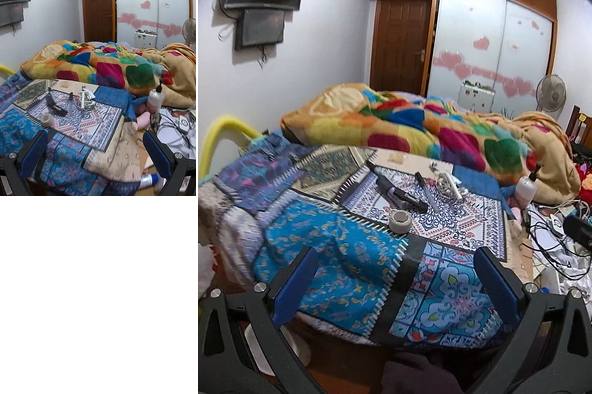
Q: Give an estimate of the distance between point (63, 134) and the pump bottle at (155, 98). Report lengths in cm.
A: 36.7 centimetres
Q: What's the 3D distance point (132, 89) to point (49, 84) in cm?
A: 40.6 centimetres
Q: What distance separates the pump bottle at (155, 98) from the camera in cm?
A: 41.6 centimetres
Q: I'm wondering how far point (107, 147) is from point (19, 79). Report lengths in cm.
A: 78.4 centimetres
